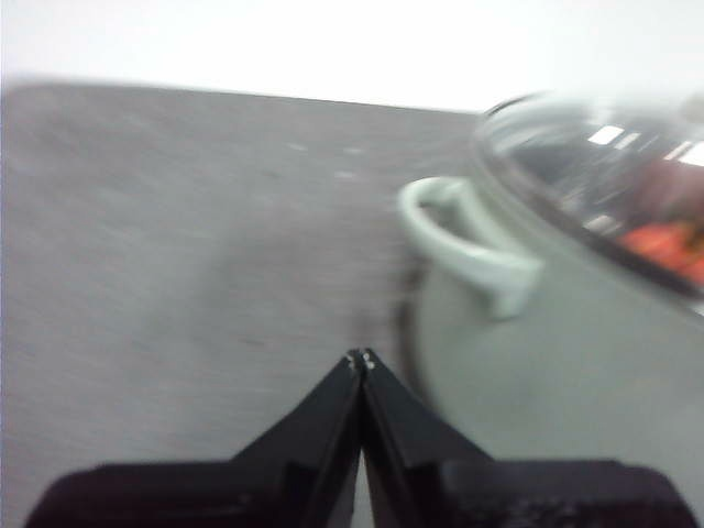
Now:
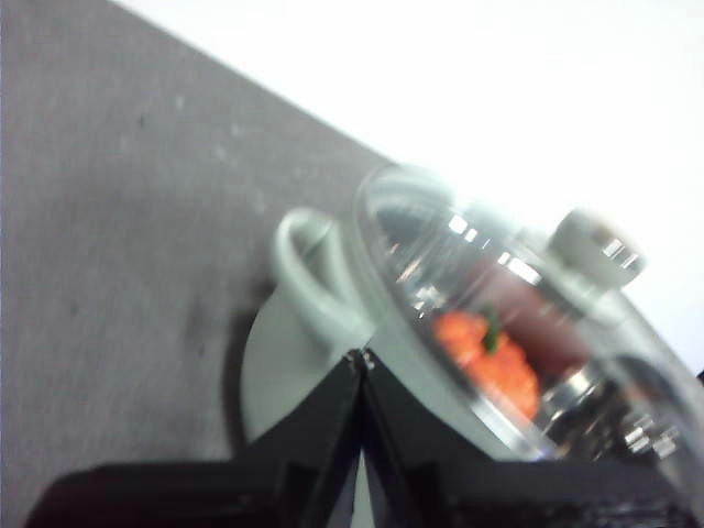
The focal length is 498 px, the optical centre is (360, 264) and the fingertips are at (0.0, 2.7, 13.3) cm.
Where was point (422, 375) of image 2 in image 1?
[621, 294]
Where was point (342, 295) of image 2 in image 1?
[492, 241]
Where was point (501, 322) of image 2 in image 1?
[701, 217]
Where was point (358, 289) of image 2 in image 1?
[509, 230]
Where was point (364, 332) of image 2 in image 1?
[530, 268]
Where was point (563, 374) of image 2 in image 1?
out of view
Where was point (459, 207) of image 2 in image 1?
[603, 116]
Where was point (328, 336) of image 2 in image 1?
[489, 285]
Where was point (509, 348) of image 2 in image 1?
out of view
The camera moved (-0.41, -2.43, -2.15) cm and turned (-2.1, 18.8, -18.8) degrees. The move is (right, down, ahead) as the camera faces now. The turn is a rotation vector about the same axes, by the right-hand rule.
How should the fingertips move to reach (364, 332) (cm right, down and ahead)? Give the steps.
Same point in image 1: (530, 268)
Lens distortion: small
Corrected for the turn = (530, 268) rotated by (2.1, -18.8, 18.8) degrees = (356, 276)
Disparity in y = 276 - 332 = -56 px
Pixels from centre = 276 - 264 = 12 px
Depth = (focal length * move down - pixels from centre * move ahead) / disparity = (498 * (-2.43) - 12 * (-2.15)) / (-56) = (-1210.14 - (-25.8)) / (-56) = -1184.34 / (-56) = 21.1 cm
Right of the camera = (x - centre x) * depth / focal length = (364 - 360) * 21.1 / 498 = 0.2 cm
Down from the camera = (y - centre y) * depth / focal length = (332 - 264) * 21.1 / 498 = 2.9 cm
Offset = (right, down, depth) - fingertips = (0.2, 2.9, 21.1) - (0.0, 2.7, 13.3) = (0.2, 0.2, 7.8) cm
Between the fingers? no
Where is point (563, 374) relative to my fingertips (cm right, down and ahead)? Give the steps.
Same point in image 1: out of view, so can't triangulate
Depth: about 30.9 cm
Right of the camera = (x - centre x) * depth / focal length = (563 - 360) * 30.9 / 498 = 12.6 cm
Down from the camera = (y - centre y) * depth / focal length = (374 - 264) * 30.9 / 498 = 6.8 cm
Offset = (right, down, depth) - fingertips = (12.6, 6.8, 30.9) - (0.0, 2.7, 13.3) = (12.6, 4.1, 17.6) cm
Between the fingers? no
